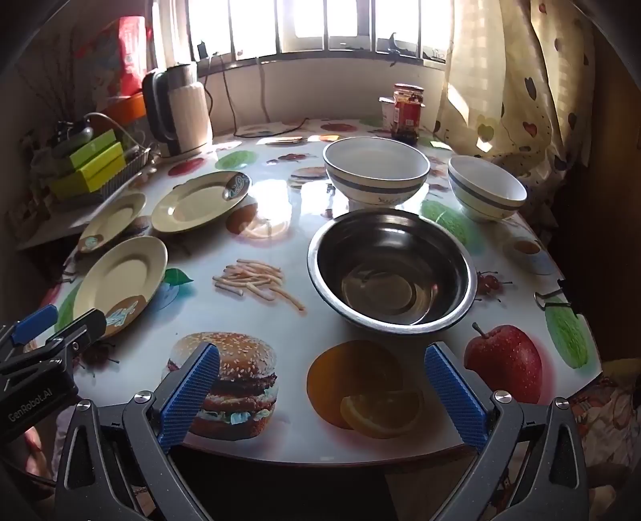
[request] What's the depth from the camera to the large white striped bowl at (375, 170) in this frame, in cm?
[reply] 25.9 cm.
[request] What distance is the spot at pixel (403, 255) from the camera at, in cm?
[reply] 21.4 cm.
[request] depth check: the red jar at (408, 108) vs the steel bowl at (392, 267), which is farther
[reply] The red jar.
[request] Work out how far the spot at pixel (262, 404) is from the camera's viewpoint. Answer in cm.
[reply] 14.1 cm.
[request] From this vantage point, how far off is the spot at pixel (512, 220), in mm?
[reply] 268 mm.
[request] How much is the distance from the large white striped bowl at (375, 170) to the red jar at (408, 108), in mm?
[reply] 295 mm.
